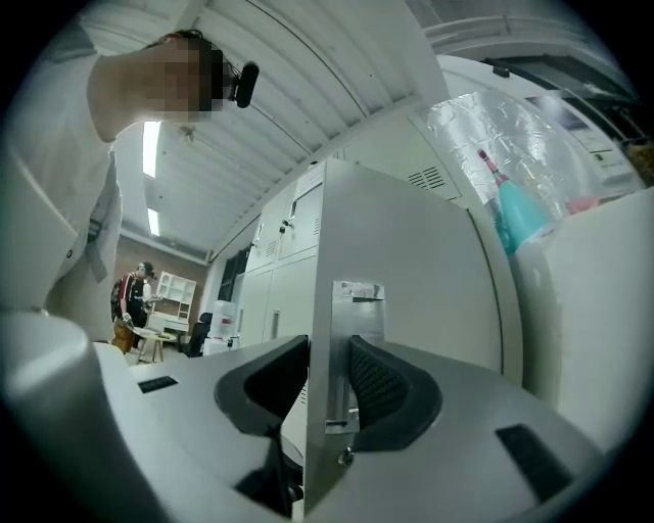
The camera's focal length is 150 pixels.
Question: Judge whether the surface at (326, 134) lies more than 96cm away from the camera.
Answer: yes

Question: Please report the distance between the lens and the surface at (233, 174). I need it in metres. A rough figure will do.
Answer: around 1.73m

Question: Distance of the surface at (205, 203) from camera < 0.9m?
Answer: no

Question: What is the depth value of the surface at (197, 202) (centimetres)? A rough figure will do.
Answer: around 214cm

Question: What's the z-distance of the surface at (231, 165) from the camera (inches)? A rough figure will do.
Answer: around 63in

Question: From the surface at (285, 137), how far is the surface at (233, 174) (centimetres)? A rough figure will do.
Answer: around 91cm

